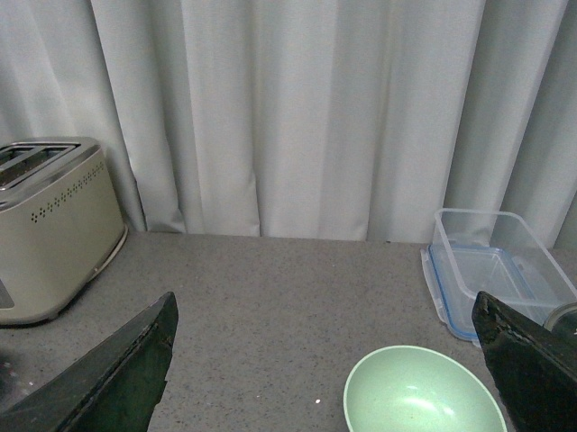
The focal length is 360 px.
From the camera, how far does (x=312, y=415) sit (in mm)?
362

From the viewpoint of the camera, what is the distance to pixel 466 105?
540 mm

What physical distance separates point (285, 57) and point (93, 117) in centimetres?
31.6

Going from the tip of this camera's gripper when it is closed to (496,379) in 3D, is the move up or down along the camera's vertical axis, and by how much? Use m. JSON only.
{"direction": "down", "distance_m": 0.018}

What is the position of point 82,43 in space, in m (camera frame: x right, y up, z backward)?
(-0.290, 0.250, -0.500)

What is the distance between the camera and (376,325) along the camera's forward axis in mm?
465

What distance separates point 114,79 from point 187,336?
0.371 m

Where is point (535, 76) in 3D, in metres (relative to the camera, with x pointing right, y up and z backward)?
(0.335, 0.196, -0.482)

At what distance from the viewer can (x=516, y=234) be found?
56.5cm

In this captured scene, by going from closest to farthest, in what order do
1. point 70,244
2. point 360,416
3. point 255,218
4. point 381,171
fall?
point 360,416 < point 70,244 < point 381,171 < point 255,218

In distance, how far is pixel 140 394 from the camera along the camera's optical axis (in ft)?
0.261

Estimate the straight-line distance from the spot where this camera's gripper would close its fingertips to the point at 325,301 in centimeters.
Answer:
41.7

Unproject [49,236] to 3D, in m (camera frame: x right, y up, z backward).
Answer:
(-0.305, -0.019, -0.453)

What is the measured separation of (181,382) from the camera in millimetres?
396

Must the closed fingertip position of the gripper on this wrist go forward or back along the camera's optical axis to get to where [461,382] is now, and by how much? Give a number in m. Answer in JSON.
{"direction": "forward", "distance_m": 0.243}

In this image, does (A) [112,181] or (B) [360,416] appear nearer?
(B) [360,416]

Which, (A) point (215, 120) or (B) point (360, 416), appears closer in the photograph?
(B) point (360, 416)

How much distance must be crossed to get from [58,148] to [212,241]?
279 millimetres

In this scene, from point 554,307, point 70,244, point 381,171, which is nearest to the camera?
point 554,307

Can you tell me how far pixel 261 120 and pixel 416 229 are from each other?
32.3cm

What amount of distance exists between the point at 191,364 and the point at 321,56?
0.429m

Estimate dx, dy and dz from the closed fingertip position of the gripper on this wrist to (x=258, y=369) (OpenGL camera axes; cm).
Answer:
(-4.3, -14.7, -30.9)

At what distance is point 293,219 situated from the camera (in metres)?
0.628

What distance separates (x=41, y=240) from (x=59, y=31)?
29.2 cm

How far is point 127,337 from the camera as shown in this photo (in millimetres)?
79

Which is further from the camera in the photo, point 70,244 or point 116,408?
point 70,244

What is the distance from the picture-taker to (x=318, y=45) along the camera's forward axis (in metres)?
0.480
